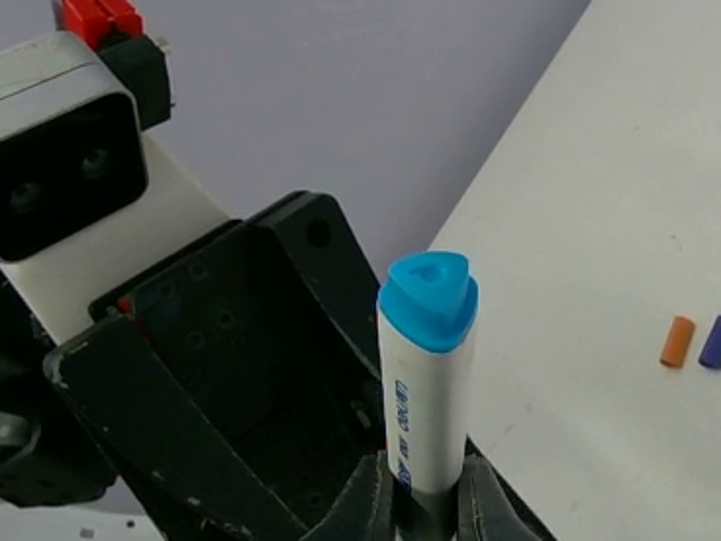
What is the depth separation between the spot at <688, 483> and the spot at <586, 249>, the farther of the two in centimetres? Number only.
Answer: 17.2
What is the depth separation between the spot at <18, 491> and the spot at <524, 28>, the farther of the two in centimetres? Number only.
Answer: 46.0
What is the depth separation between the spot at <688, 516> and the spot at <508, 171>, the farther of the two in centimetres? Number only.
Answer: 33.4
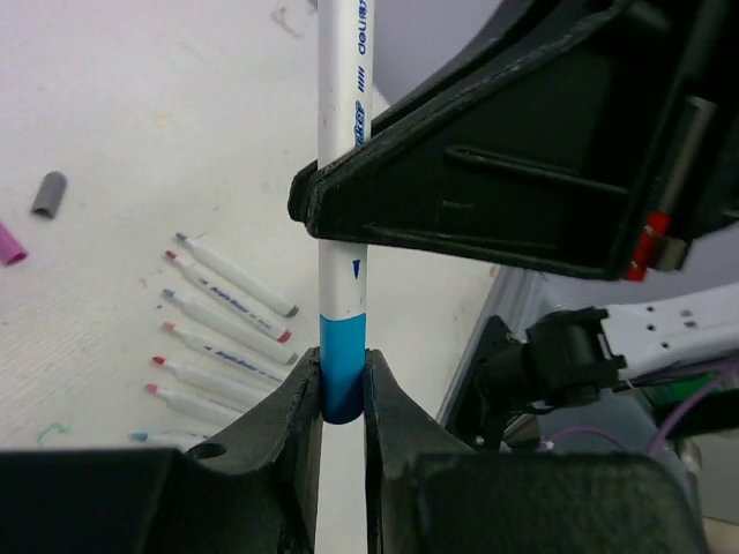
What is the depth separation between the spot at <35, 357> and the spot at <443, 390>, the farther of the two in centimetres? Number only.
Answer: 22.8
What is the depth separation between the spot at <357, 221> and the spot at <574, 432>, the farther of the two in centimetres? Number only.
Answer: 50.8
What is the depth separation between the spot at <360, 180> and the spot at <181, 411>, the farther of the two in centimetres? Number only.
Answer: 19.0
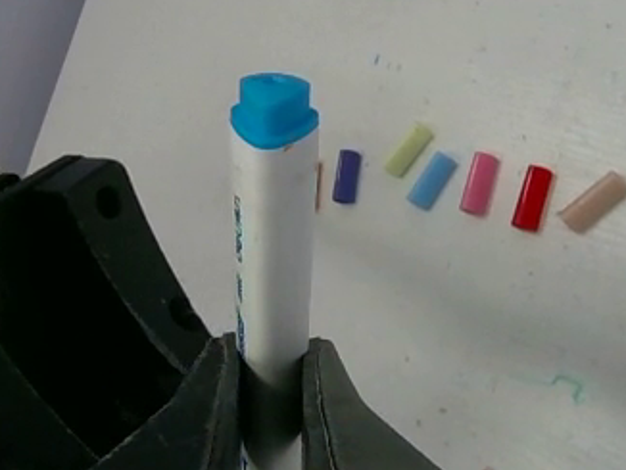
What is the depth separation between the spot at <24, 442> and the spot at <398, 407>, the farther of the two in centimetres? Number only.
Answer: 25.3
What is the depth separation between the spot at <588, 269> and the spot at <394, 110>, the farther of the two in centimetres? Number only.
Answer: 8.8
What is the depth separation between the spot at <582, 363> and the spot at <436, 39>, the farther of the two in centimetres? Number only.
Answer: 8.4
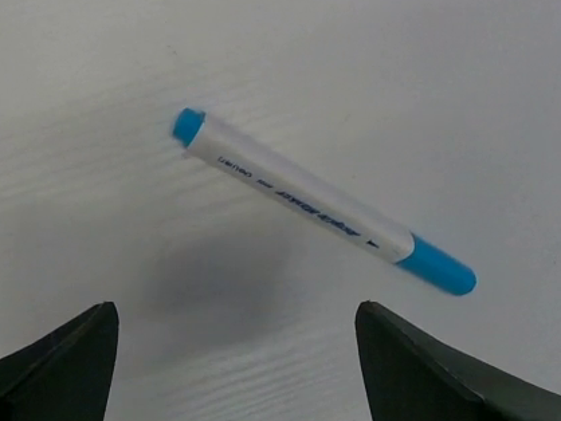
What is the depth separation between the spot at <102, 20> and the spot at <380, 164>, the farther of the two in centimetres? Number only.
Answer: 3.1
